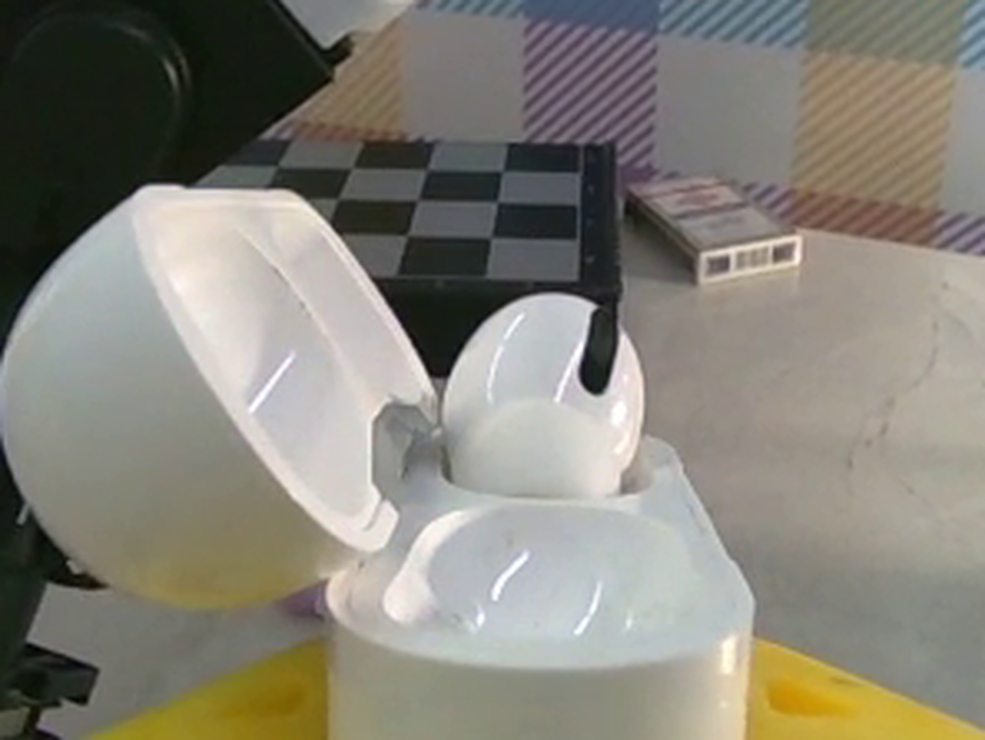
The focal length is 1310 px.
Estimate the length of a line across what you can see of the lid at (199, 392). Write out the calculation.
Actual size: about 2.0 cm
Edges: (92, 231), (322, 576)
Size in the image = sqrt((322 - 92)^2 + (576 - 231)^2) = 415 px
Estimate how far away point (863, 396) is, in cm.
56.4
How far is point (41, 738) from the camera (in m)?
0.313
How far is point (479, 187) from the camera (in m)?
0.664
